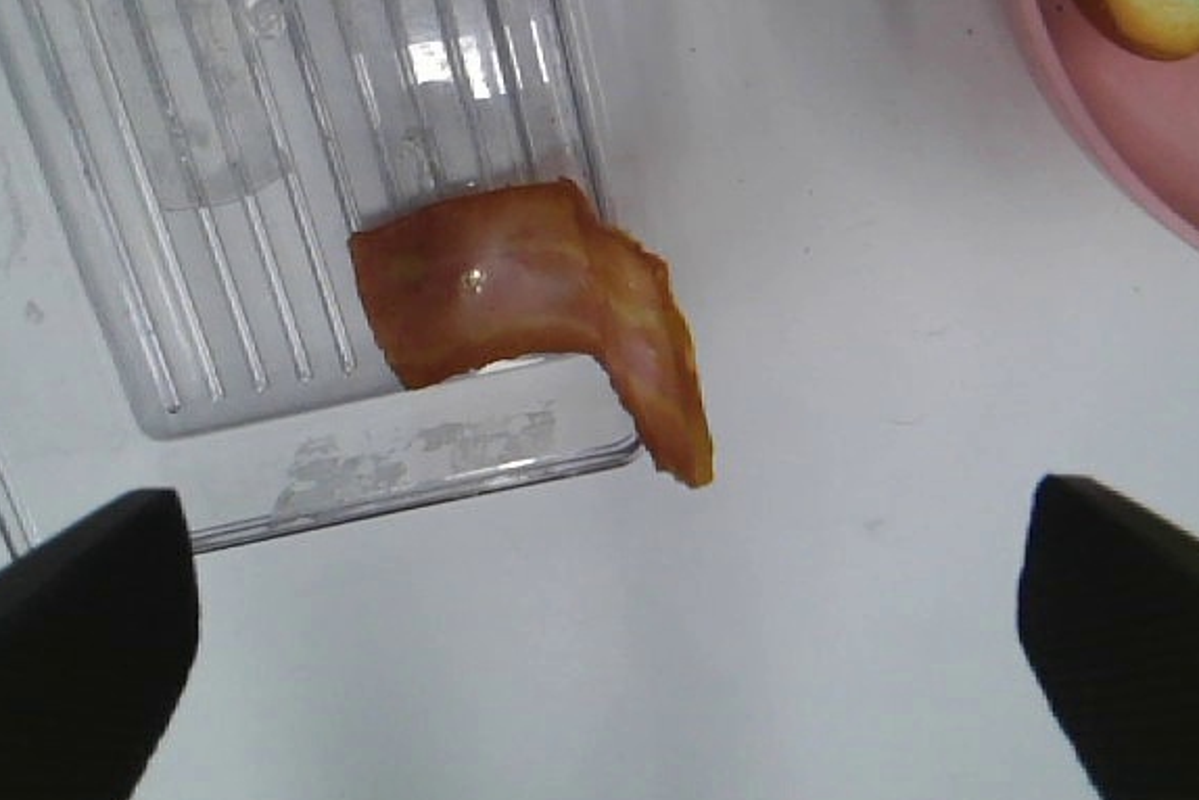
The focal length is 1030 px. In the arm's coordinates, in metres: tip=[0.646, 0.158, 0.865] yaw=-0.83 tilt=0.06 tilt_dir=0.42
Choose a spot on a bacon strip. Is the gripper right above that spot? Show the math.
Bacon strip: pixel (539, 306)
Where the gripper would land: (593, 315)
Error right in the image ≈ -0.011 m
Error up in the image ≈ -0.013 m
Image right, in the arm's axes = (cos(yaw), sin(yaw)) = (cos(-0.83), sin(-0.83)) = (0.675, -0.738)
Image up, in the arm's axes = (-sin(yaw), cos(yaw)) = (0.738, 0.675)
Move = error right × image right + error up × image up = -0.011 × (0.675, -0.738) + (-0.013) × (0.738, 0.675) = (-0.017, -0.001) m
New position = tip + move = (0.646, 0.158) + (-0.017, -0.001) = (0.629, 0.157) m
Distance to move = √((-0.017)² + (-0.001)²) = 0.017 m
Lined up (within 0.02 m)? 0.017 < 0.02, so yes
